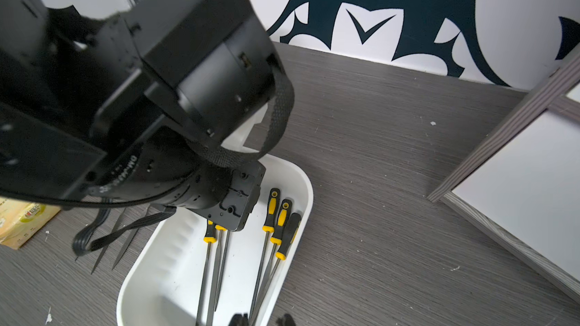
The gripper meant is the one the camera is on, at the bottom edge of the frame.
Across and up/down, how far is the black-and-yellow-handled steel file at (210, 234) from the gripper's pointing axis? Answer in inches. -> It's 3.1 in to the left and 4.1 in down.
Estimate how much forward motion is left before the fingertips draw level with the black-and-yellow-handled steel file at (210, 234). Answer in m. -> Around 0.202 m to go.
